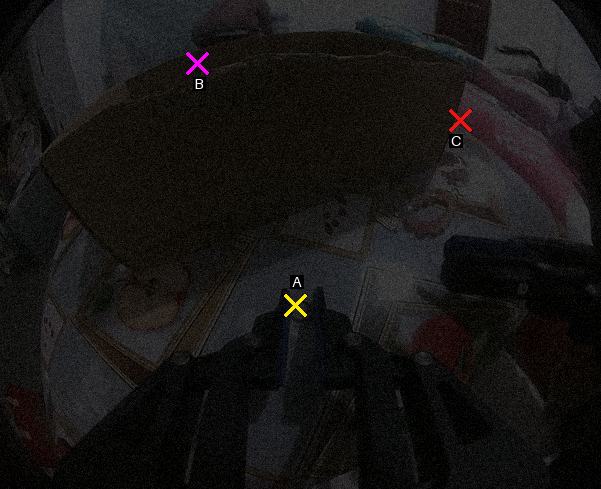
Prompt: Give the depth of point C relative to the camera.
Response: ~26 centimeters

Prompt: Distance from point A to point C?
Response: ~36 centimeters

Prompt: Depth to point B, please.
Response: ~20 centimeters

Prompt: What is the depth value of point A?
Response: ~13 centimeters

